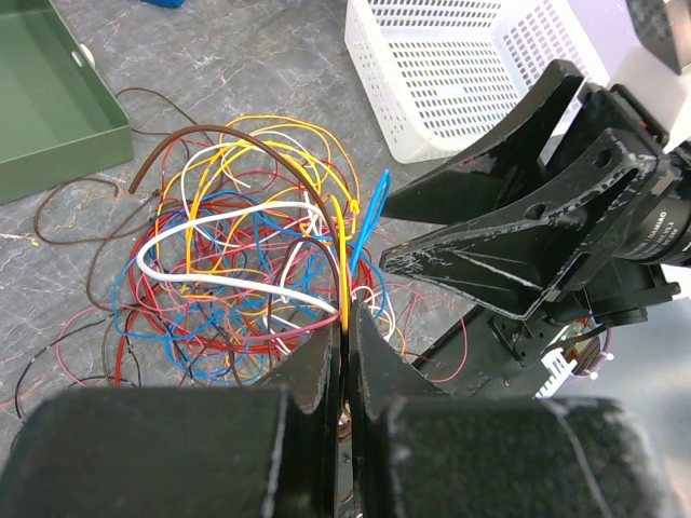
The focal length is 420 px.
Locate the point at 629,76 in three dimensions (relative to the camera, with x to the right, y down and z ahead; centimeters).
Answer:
(12.9, -8.6, 19.4)

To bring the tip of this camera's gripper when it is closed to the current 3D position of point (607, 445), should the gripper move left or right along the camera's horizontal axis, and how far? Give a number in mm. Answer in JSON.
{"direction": "right", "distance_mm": 20}

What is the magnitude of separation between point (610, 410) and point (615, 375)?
0.629 metres

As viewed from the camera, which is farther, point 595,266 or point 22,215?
point 22,215

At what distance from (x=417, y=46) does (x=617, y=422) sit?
2.112 ft

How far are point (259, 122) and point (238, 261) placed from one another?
0.165m

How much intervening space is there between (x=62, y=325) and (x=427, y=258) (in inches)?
12.06

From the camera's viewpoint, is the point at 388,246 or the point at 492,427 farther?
the point at 388,246

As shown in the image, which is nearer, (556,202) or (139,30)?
(556,202)

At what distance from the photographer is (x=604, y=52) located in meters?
0.626

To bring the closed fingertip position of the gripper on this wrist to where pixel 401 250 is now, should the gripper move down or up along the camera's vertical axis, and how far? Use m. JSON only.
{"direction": "up", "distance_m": 0.024}

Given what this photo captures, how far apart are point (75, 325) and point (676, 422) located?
722mm

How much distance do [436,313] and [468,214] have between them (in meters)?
0.239

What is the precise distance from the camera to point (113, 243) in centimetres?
37.4

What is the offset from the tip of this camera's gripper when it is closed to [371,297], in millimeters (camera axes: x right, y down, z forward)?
(23, 20, 297)

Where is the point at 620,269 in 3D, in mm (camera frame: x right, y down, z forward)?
(263, 8, 411)

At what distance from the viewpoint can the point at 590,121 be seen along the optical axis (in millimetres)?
197

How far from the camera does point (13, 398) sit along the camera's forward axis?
316 mm

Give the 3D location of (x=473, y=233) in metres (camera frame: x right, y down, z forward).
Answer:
(0.058, -0.013, 0.201)

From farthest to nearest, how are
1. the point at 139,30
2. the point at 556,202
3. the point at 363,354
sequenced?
the point at 139,30 > the point at 556,202 > the point at 363,354

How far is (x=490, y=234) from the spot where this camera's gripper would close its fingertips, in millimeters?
89

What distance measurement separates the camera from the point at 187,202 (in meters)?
0.408

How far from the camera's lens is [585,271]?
20.5cm

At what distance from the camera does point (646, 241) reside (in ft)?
0.670

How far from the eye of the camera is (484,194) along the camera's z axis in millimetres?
246

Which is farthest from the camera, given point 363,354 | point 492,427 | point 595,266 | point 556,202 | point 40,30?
point 40,30

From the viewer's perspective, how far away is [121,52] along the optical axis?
1.418 feet
